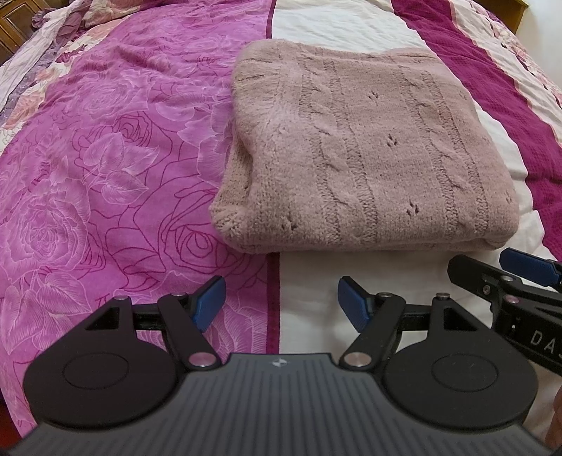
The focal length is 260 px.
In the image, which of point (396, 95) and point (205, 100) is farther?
point (205, 100)

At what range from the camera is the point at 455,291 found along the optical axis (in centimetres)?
16.0

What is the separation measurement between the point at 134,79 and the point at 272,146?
0.865ft

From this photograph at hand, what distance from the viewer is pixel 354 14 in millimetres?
384

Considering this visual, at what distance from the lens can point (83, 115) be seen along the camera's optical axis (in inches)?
9.09

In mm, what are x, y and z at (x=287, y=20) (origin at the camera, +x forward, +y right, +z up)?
(362, 12, 350)

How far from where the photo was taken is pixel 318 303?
164 mm

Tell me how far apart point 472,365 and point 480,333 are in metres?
0.016

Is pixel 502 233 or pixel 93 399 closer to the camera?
pixel 93 399

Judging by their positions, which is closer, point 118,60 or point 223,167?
point 223,167

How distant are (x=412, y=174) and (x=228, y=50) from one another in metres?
0.300

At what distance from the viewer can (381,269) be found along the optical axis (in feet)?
0.556

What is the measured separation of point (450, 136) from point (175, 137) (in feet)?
0.734

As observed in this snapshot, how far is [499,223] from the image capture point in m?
0.123

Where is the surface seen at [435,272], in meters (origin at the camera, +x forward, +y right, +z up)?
(0.166, 0.114, -0.039)

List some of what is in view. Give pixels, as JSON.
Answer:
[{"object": "dusty-pink cable-knit sweater", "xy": [365, 154]}, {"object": "pink rose-print band", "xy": [105, 175]}]

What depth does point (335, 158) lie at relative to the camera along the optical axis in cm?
14.9

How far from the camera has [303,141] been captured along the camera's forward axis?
14.8cm
